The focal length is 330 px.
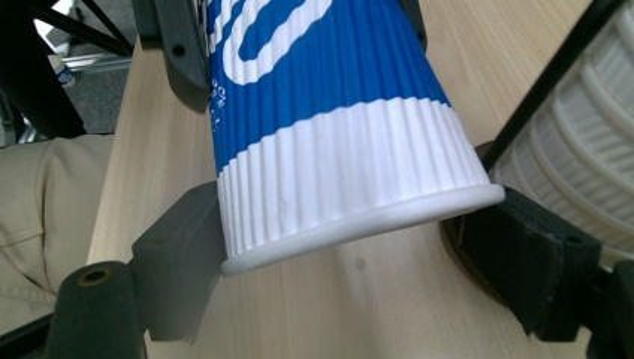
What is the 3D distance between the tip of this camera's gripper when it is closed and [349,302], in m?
0.076

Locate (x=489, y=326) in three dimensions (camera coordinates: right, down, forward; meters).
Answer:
(0.085, 0.072, 0.158)

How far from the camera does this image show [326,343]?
156 mm

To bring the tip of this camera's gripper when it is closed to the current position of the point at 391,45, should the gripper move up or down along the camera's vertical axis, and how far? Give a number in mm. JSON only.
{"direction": "up", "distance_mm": 34}

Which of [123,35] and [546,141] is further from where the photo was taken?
[123,35]

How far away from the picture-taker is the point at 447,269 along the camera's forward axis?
6.77 inches

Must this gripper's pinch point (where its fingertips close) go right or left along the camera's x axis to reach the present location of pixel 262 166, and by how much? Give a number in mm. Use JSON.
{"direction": "left", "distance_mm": 18}

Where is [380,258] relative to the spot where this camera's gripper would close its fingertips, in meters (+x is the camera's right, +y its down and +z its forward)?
(0.026, 0.034, 0.064)

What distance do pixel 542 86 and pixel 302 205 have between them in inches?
4.08

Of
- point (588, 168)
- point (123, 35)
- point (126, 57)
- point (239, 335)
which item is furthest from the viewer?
point (123, 35)

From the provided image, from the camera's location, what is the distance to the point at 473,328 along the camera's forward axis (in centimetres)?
15.8

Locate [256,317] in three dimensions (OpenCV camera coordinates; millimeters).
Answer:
(-30, 69, 163)

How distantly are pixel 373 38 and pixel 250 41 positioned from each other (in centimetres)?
2.5

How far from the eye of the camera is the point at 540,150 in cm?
12.0

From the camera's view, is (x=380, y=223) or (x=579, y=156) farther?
(x=579, y=156)

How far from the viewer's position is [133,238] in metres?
0.185

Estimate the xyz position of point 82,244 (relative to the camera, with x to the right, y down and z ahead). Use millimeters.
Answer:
(-199, 55, 276)

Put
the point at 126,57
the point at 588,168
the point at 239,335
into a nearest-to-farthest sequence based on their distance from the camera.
1. the point at 588,168
2. the point at 239,335
3. the point at 126,57

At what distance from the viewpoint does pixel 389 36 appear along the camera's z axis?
0.064m

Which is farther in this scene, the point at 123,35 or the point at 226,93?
the point at 123,35

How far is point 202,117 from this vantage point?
228 mm

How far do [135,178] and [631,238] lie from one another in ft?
0.788

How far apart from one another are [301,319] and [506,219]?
0.120 m

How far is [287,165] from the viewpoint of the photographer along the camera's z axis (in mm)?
55

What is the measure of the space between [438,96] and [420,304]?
132mm

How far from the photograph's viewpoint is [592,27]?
0.303 feet

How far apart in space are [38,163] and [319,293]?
0.966 feet
